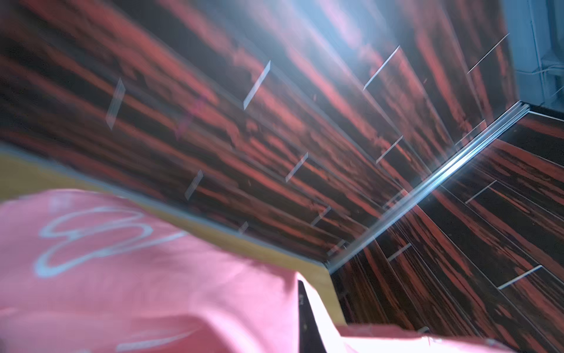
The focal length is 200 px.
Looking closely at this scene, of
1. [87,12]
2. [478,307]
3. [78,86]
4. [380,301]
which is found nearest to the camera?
[87,12]

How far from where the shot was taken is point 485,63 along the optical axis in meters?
0.527

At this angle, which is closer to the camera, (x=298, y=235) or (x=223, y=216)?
(x=223, y=216)

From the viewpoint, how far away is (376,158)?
0.648 m

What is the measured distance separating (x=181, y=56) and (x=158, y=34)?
0.152 feet

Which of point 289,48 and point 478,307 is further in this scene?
point 478,307

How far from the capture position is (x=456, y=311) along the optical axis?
0.570m

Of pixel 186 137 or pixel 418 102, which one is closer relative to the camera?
pixel 186 137

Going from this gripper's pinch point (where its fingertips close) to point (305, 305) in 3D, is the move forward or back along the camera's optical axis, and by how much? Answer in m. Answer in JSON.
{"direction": "back", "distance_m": 0.019}

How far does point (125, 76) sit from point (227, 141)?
23.3 cm

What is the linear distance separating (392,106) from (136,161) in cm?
69.5

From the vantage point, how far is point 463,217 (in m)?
0.645

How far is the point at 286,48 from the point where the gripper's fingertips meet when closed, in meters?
0.443

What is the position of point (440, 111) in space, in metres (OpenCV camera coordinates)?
(0.468, -0.181, 0.588)

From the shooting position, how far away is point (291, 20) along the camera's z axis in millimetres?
392

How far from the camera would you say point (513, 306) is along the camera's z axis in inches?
19.51

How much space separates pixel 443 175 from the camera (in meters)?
0.726

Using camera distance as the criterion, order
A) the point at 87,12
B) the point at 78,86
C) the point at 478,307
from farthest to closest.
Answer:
the point at 478,307 > the point at 78,86 > the point at 87,12

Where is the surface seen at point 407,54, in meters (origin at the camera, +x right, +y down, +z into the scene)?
(0.294, -0.271, 0.470)

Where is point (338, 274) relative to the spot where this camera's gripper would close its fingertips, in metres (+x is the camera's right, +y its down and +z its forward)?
(0.251, 0.370, 0.809)

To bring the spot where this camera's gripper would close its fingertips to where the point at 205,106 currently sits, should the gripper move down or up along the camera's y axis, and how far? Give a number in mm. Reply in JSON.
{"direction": "up", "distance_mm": 200}

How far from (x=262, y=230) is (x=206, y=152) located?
0.361 m

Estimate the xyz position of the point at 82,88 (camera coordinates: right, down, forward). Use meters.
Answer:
(-0.407, -0.165, 0.397)

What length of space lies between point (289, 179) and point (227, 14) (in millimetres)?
412

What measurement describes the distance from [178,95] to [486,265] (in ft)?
2.998

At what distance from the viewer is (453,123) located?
24.68 inches

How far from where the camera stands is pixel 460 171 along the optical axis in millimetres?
700
